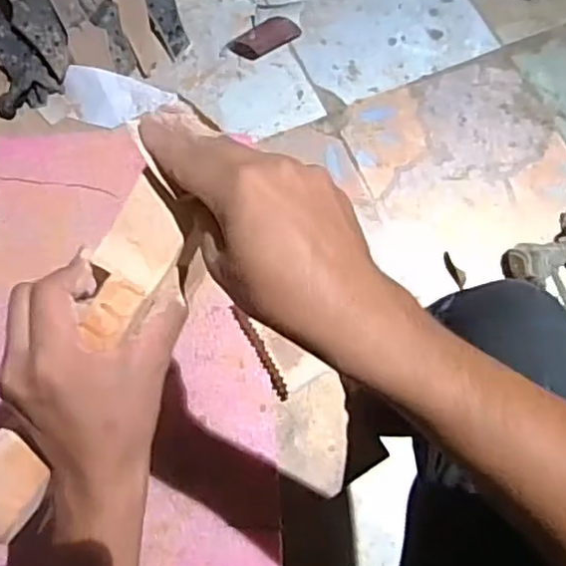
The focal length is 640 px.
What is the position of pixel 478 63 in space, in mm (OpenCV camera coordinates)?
(392, -451, 1333)

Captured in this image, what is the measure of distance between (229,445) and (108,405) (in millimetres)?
358

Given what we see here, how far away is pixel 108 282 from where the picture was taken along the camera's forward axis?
34.1 cm

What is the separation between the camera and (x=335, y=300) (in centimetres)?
30.2

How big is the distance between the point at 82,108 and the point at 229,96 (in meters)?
0.295

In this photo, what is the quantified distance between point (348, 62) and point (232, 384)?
2.760ft

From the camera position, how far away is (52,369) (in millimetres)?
313

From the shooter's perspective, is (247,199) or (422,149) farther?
(422,149)

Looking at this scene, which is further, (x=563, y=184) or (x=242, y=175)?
(x=563, y=184)

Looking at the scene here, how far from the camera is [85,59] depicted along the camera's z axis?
1.198m

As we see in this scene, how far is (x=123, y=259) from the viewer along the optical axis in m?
0.353

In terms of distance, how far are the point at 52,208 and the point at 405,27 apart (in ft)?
2.995

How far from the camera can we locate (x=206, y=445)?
0.670m

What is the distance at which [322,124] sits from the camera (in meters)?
1.259

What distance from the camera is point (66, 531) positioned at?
0.344 metres

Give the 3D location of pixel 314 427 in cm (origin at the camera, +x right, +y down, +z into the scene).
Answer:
(3.0, 15.4, 70.2)

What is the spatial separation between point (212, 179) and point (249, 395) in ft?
1.368

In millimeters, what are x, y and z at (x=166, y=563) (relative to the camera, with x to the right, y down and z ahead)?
(-118, 278, 641)

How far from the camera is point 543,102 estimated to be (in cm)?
131.6

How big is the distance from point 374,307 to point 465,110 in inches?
43.20

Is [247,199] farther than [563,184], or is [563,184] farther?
[563,184]
